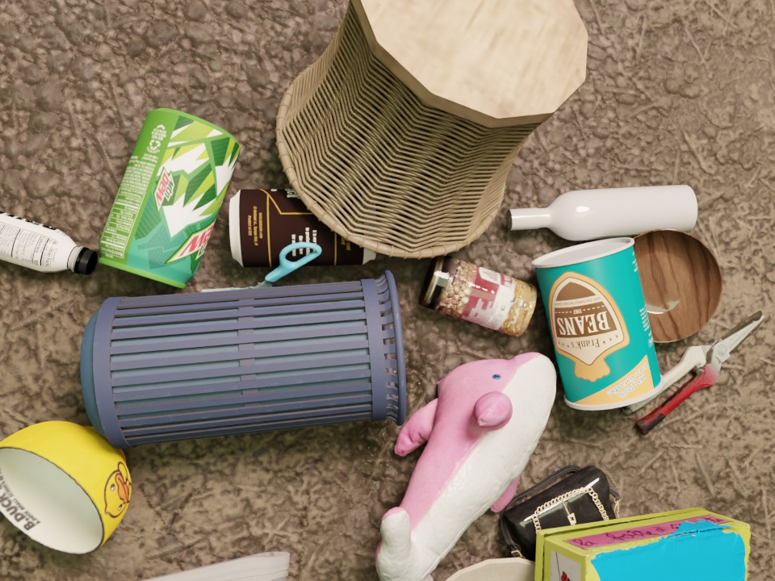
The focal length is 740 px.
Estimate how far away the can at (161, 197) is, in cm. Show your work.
Edges: (198, 118), (140, 276)
True size across the line of sight ≈ 15.0 cm
Apparent size = √((198 - 140)² + (276 - 118)²) = 168 px
Depth = focal length · true size / apparent size = 740 · 15.0 / 168 = 66.1 cm
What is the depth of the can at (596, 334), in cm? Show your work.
Edges: (581, 243), (620, 407)
True size across the line of sight ≈ 16.5 cm
Apparent size = √((620 - 581)² + (407 - 243)²) = 169 px
Depth = focal length · true size / apparent size = 740 · 16.5 / 169 = 72.2 cm
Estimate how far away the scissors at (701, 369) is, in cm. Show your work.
Edges: (637, 431), (762, 312)
True size across the line of sight ≈ 18.8 cm
Apparent size = √((762 - 637)² + (431 - 312)²) = 173 px
Depth = focal length · true size / apparent size = 740 · 18.8 / 173 = 80.4 cm
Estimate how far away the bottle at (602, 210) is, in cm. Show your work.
Edges: (508, 220), (697, 204)
True size across the line of sight ≈ 19.7 cm
Apparent size = √((697 - 508)² + (220 - 204)²) = 190 px
Depth = focal length · true size / apparent size = 740 · 19.7 / 190 = 76.7 cm
